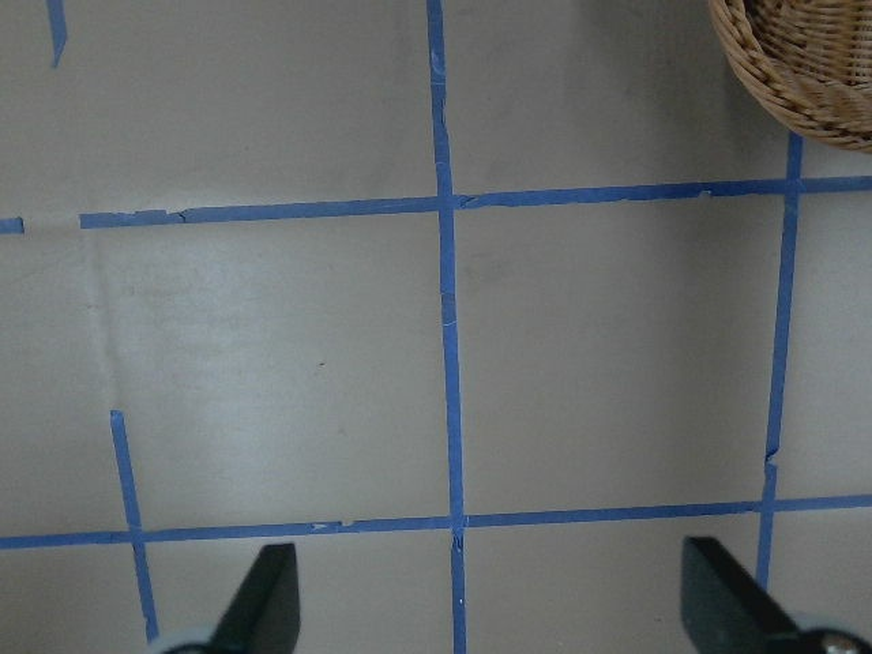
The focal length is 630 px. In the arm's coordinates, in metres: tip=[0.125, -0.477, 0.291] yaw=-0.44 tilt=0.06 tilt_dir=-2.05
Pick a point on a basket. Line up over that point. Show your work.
Basket: pixel (800, 53)
Spot straight below the gripper: (458, 344)
Error right in the picture ≈ 0.219 m
Error up in the picture ≈ 0.188 m
Picture right, in the arm's axes = (cos(yaw), sin(yaw)) = (cos(-0.44), sin(-0.44)) = (0.905, -0.426)
Picture up, in the arm's axes = (-sin(yaw), cos(yaw)) = (0.426, 0.905)
Move = error right × picture right + error up × picture up = 0.219 × (0.905, -0.426) + 0.188 × (0.426, 0.905) = (0.278, 0.077) m
Target = tip + move = (0.125, -0.477) + (0.278, 0.077) = (0.403, -0.400) m
Length of the move = √(0.278² + 0.077²) = 0.288 m
Already lined up (within 0.02 m)? 0.288 ≥ 0.02, so no
